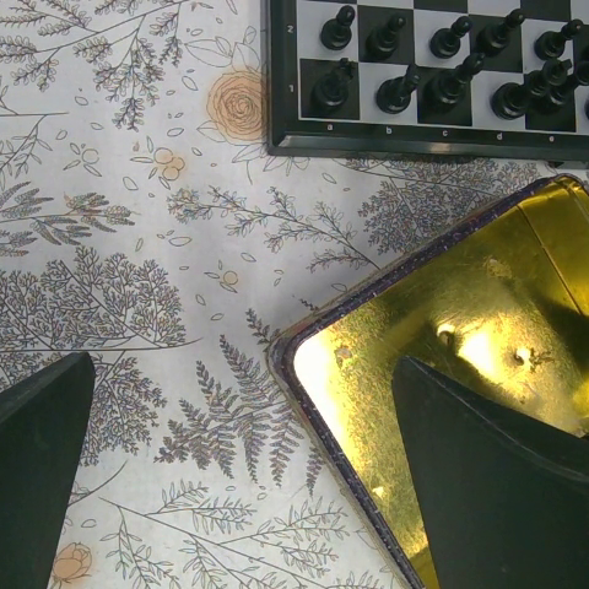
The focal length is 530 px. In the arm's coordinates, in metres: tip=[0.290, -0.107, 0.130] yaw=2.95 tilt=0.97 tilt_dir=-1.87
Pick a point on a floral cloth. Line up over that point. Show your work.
Floral cloth: pixel (17, 201)
Where the gripper would land: (211, 357)
Error right in the image ~ -0.097 m
Error up in the image ~ 0.077 m
Image right, in the arm's axes = (cos(yaw), sin(yaw)) = (cos(2.95), sin(2.95)) = (-0.982, 0.190)
Image up, in the arm's axes = (-sin(yaw), cos(yaw)) = (-0.190, -0.982)
Move = error right * image right + error up * image up = -0.097 * (-0.982, 0.190) + 0.077 * (-0.190, -0.982) = (0.081, -0.094) m
Goal = tip + move = (0.290, -0.107) + (0.081, -0.094) = (0.371, -0.201) m
Length of the move = sqrt(0.081**2 + (-0.094)**2) = 0.124 m
Lined up before the move (within 0.02 m)? 0.124 >= 0.02, so no
